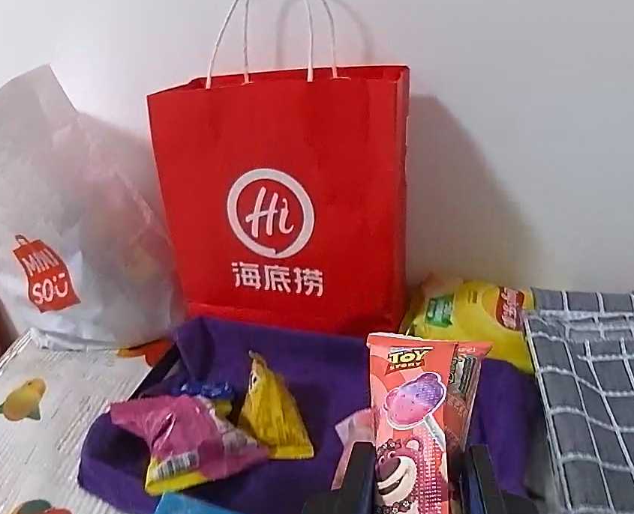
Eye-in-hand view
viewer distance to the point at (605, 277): 45.4 cm
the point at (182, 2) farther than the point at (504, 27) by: 6.2 cm
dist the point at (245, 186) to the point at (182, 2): 24.1 cm
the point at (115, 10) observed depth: 45.5 cm
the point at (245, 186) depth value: 39.9 cm
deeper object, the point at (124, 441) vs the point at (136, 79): The point at (136, 79)
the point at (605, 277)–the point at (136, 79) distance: 59.1 cm
